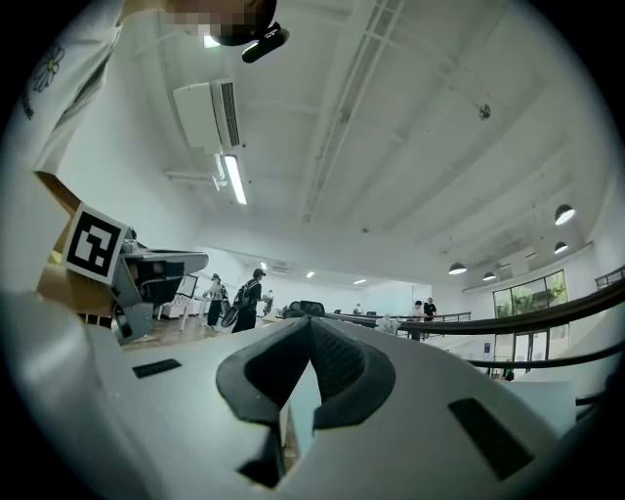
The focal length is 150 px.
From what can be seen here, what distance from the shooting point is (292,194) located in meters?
3.25

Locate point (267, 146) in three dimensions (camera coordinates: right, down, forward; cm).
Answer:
(-79.2, -175.9, 224.2)

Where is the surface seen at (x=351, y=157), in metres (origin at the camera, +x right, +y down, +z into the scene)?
(0.682, -1.569, 2.314)

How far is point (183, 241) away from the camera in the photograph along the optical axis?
290.1 centimetres

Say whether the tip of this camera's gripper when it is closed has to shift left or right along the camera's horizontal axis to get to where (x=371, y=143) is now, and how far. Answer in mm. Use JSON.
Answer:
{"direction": "right", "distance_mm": 973}

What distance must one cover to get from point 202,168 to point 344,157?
9.127ft

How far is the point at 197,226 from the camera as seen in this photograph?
3.33 metres

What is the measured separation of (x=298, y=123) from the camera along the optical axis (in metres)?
1.85

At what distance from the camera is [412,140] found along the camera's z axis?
1780mm

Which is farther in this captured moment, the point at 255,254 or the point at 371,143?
the point at 255,254

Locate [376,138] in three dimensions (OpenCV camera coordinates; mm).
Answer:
(1022, -1733, 1924)

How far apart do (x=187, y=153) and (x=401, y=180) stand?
4.19 metres

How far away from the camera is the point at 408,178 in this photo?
2.42m

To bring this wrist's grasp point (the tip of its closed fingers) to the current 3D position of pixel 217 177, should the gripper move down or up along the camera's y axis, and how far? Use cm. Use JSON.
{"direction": "up", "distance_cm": 122.1}

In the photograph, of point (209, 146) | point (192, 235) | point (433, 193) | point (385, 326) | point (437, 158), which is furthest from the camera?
point (192, 235)

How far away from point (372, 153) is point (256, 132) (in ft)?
6.53

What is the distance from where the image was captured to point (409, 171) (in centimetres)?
229.4

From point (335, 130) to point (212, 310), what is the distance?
15.902ft

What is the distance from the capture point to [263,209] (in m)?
3.82

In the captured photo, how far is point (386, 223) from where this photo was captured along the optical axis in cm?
369.1

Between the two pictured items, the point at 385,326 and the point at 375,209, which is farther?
the point at 375,209

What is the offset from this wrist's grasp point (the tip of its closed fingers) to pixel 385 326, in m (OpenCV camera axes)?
(0.426, 0.404, 0.628)

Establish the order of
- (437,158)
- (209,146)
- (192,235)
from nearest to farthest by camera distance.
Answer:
(209,146), (437,158), (192,235)

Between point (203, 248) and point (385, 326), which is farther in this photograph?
point (203, 248)

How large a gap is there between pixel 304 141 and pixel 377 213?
7.762 ft

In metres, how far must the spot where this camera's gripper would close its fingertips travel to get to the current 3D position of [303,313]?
1.78

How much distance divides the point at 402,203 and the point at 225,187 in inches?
158.94
